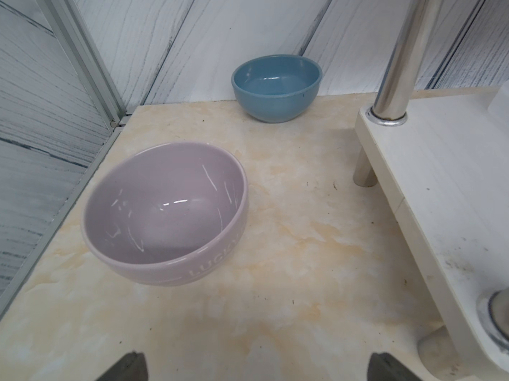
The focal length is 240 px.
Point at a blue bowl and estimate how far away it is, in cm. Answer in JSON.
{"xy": [275, 82], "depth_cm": 35.4}
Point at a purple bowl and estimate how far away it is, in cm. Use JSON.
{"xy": [163, 222], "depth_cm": 20.7}
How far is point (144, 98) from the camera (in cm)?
39.7
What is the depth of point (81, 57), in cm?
33.4
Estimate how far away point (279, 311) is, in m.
0.17
